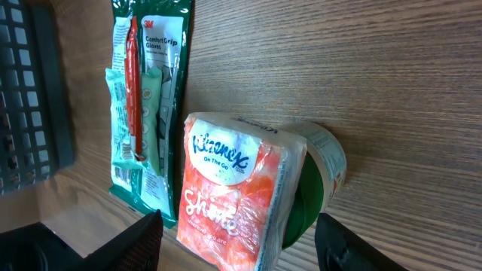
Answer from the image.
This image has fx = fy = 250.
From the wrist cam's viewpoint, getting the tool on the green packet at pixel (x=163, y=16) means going up.
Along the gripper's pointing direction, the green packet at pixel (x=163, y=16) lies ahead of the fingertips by 8.6 in.
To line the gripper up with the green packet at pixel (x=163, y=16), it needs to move 3.2 in to the left.
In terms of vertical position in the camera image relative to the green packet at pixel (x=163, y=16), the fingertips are further down.
